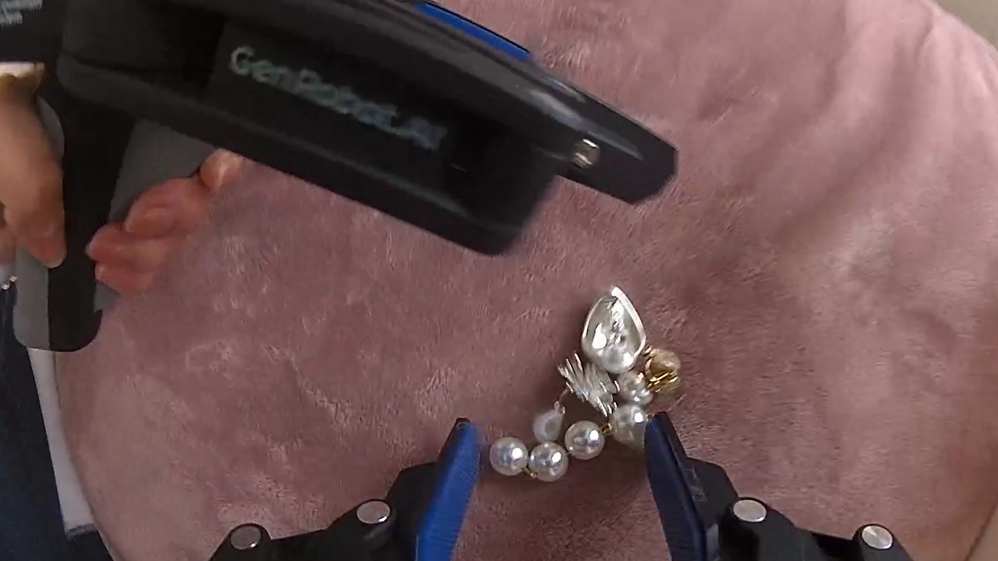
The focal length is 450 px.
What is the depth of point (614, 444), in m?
0.144
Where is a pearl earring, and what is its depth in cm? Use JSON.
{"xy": [614, 348], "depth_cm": 15.0}
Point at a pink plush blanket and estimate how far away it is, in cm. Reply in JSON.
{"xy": [844, 263], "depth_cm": 15.6}
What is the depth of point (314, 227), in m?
0.177
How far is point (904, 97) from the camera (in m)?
0.173
